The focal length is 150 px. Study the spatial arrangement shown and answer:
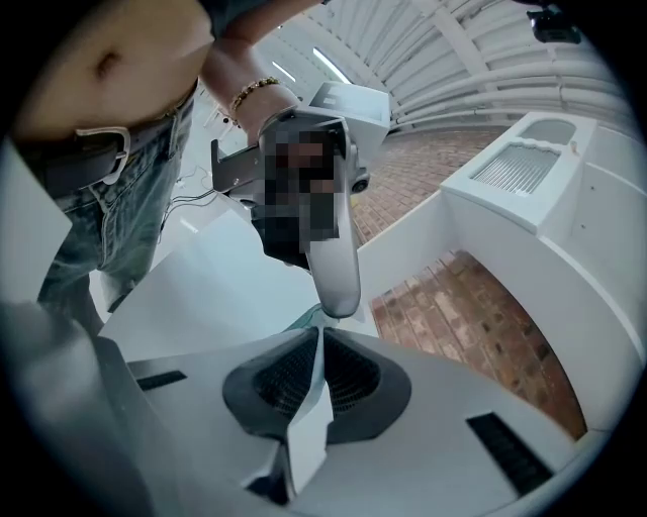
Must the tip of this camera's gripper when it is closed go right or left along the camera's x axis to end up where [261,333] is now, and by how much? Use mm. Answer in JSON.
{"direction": "left", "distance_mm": 111}

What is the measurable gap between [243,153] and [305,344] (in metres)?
0.159

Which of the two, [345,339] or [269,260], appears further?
[269,260]

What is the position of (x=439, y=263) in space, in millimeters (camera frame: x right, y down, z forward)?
(483, 32, 543)

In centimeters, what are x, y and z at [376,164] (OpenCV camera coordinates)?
(77.0, -131.1, 193.0)

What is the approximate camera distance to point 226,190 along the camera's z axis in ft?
0.383

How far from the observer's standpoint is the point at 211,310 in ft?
0.705

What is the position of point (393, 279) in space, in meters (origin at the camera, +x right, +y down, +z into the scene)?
(0.269, 0.091, 0.543)

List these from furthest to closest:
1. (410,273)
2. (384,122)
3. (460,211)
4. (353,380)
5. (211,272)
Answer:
(410,273)
(460,211)
(211,272)
(384,122)
(353,380)

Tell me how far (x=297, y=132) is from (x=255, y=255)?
1.095 ft

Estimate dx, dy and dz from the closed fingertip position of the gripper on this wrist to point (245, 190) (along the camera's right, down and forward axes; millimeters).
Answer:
(-61, -110, 13)

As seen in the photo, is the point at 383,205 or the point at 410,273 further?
the point at 383,205

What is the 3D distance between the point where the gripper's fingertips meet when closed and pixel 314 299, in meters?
0.376

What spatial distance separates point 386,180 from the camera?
4.507ft

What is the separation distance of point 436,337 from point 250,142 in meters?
0.642

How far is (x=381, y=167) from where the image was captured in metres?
1.717

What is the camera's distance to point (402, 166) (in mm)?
1325

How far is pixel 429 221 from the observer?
0.413 m

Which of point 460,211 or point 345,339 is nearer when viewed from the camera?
point 345,339

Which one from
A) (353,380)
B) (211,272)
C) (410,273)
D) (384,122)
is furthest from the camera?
(410,273)

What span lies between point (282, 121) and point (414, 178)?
1330 millimetres

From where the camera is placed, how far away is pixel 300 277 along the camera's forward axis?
48.4cm

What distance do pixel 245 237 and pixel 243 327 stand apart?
23.6 cm

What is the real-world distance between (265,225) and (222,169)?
70 millimetres

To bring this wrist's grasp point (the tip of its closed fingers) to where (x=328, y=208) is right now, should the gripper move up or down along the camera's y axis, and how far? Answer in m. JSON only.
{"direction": "up", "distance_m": 0.086}

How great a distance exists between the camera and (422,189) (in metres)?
0.905

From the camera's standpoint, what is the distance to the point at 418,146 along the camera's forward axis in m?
1.356
